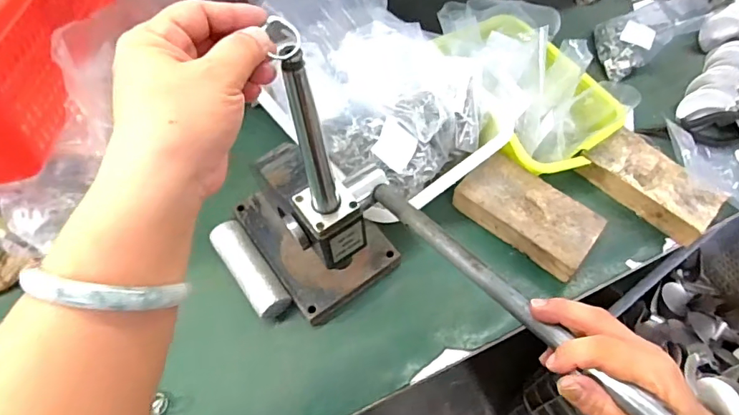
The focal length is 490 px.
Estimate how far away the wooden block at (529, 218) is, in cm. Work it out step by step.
Edge pixels: (467, 174), (589, 254)
True size: about 19.2 cm
Apparent size = sqrt((589 - 467)^2 + (254 - 174)^2) = 146 px
Distance = focal length * true size / apparent size = 490 * 19.2 / 146 = 64.4 cm
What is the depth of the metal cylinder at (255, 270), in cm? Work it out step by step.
Edge pixels: (218, 224), (281, 318)
True size: about 13.5 cm
Apparent size = sqrt((281 - 218)^2 + (318 - 224)^2) = 113 px
Distance = focal length * true size / apparent size = 490 * 13.5 / 113 = 58.5 cm
